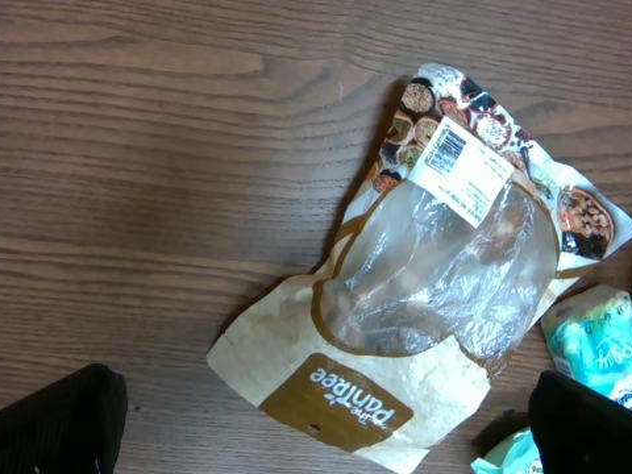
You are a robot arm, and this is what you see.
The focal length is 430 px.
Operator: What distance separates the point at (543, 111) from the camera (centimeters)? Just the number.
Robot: 26.9
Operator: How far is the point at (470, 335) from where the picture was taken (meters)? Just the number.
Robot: 0.223
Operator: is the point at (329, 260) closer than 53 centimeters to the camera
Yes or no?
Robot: yes
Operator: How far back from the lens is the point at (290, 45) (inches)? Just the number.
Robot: 10.0
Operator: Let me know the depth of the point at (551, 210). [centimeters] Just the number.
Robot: 23.1
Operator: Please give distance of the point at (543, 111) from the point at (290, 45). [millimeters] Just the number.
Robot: 164
